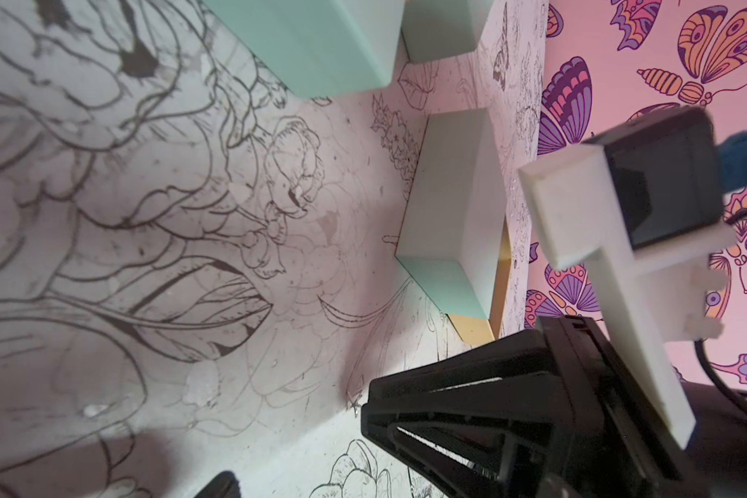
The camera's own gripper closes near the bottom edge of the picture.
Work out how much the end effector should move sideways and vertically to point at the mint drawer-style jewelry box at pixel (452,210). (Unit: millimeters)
Right by 33 mm, up by 33 mm
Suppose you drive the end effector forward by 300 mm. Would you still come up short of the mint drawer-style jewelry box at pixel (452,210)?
No
